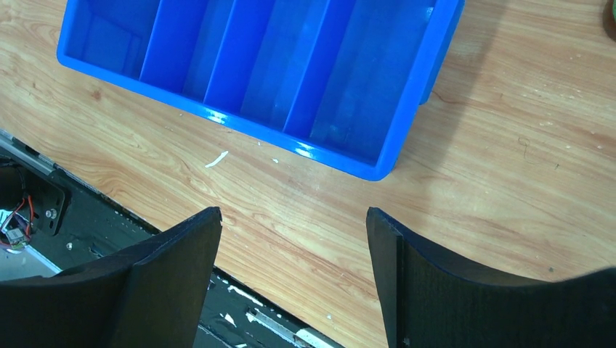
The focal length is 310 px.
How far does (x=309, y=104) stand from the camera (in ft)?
0.907

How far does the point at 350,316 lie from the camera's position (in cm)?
29.8

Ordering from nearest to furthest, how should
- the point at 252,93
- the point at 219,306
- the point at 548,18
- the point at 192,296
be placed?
1. the point at 192,296
2. the point at 548,18
3. the point at 252,93
4. the point at 219,306

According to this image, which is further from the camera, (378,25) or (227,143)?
(227,143)

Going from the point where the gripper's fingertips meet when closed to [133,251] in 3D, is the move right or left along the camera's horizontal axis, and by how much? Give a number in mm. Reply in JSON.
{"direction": "left", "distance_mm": 44}

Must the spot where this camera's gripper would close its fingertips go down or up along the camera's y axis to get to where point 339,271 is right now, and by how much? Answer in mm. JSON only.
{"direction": "down", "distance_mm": 77}

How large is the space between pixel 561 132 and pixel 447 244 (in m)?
0.124

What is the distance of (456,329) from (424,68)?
0.562 ft

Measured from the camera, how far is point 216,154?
0.348 meters

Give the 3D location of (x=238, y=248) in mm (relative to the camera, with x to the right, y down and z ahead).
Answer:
(-72, 83, 339)

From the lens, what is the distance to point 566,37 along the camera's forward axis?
238 millimetres

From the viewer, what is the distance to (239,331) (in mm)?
340

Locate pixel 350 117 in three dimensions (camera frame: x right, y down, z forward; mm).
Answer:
(42, -51, 293)

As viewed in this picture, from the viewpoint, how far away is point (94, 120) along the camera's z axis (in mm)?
412

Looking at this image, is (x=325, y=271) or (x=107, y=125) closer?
(x=325, y=271)

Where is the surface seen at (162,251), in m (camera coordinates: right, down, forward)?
(-0.041, 0.023, 0.090)

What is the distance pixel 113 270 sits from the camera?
0.072 m

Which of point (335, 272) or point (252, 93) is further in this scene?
point (252, 93)

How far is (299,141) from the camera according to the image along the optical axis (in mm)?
221

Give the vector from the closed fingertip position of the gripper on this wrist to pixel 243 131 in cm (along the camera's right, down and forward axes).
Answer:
(-4.1, -5.0, 8.8)

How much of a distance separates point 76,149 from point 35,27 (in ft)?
0.648

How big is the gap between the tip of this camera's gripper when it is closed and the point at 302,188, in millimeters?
164

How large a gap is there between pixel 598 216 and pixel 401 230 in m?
0.223

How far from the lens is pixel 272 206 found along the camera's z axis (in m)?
0.325

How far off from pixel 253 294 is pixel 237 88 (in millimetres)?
218

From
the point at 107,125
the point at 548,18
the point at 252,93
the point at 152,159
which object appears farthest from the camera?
the point at 107,125

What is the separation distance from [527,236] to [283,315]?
0.235m
